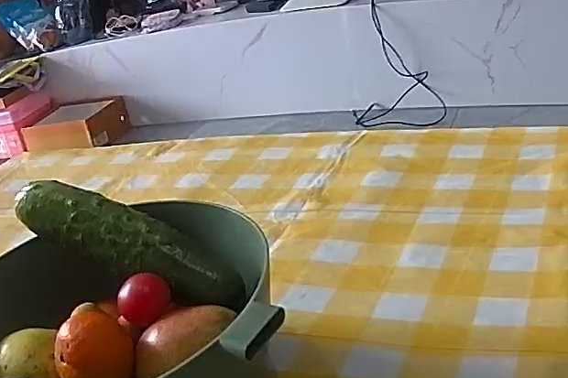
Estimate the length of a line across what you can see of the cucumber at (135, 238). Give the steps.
True size ≈ 3.7 cm
Edges: (119, 275), (148, 213)
Size in pixels = √((148 - 119)² + (275 - 213)²) = 68 px
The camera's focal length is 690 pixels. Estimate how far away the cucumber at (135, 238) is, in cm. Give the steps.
Depth = focal length · true size / size in pixels = 690 · 3.7 / 68 = 37.5 cm
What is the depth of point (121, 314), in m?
0.336
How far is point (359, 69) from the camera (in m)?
1.839
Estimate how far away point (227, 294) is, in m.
0.354
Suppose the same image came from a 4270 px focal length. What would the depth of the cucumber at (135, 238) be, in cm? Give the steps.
Depth = focal length · true size / size in pixels = 4270 · 3.7 / 68 = 232.3 cm
